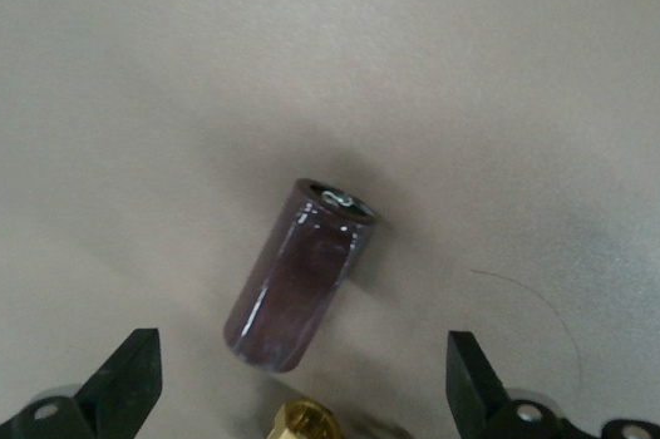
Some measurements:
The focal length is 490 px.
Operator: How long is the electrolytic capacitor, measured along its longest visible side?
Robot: ~6.6 cm
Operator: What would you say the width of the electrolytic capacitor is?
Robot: ~2.8 cm
